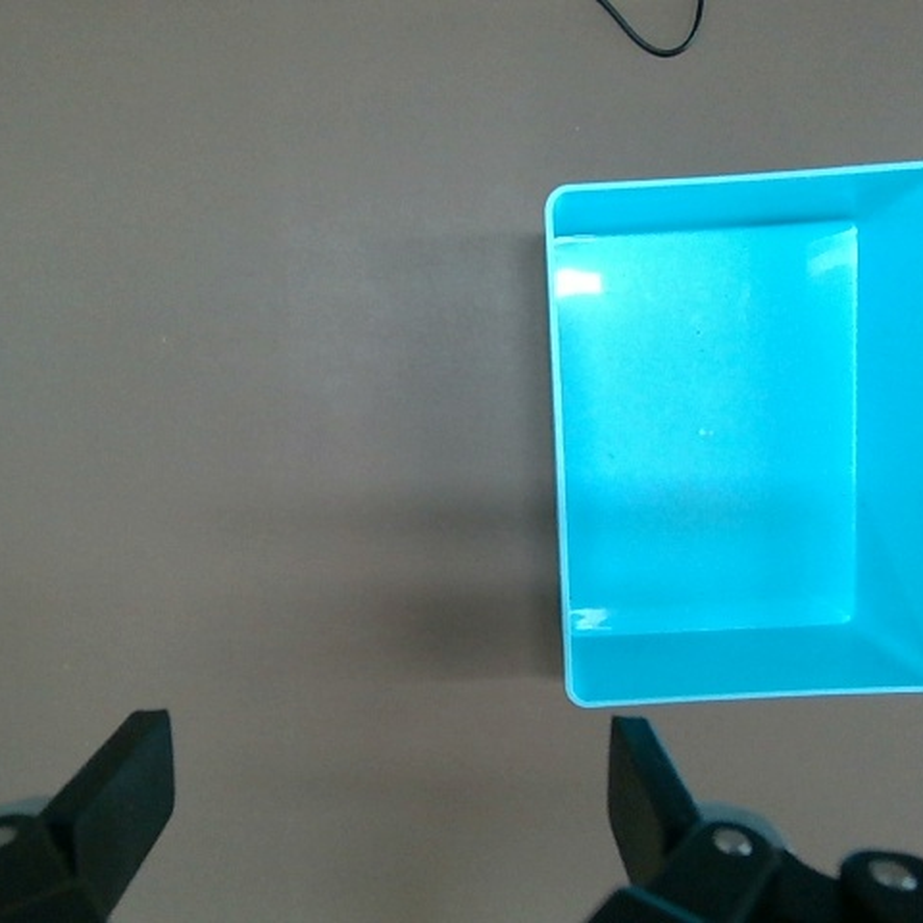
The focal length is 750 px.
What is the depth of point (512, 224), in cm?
53.4
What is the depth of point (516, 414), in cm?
54.8
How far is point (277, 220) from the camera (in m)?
0.54
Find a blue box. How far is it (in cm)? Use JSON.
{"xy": [756, 327], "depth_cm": 53.3}
